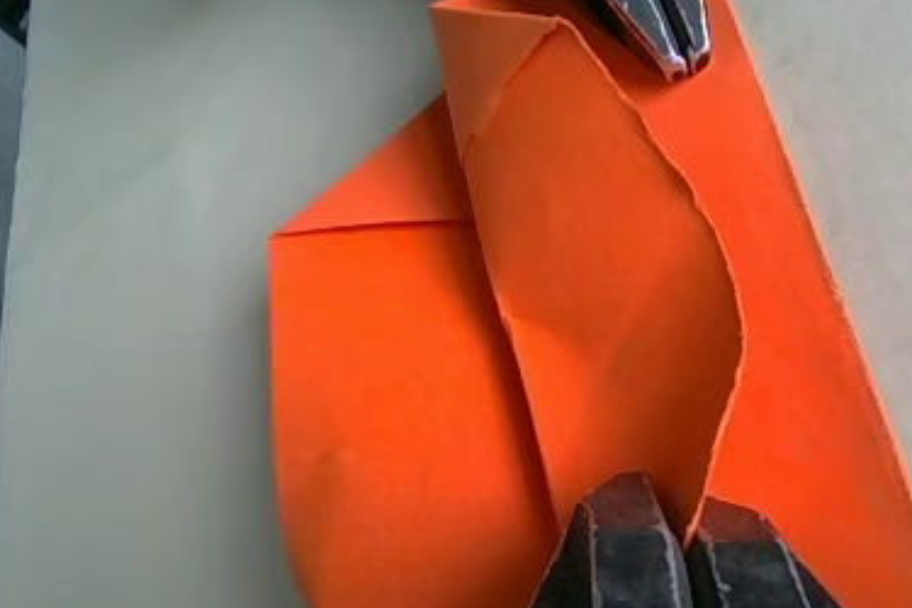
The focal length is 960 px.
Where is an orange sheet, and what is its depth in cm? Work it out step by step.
Location: (567, 285)
Opposite edges: (278, 448), (829, 269)
Apparent span = √((829 - 278)² + (448 - 269)²) = 579 px
Real span ≈ 7.3 cm
Distance = focal length × real span / apparent span = 960 × 7.3 / 579 = 12.1 cm
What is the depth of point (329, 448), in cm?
12.2
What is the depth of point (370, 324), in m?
0.13
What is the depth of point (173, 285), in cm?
17.2
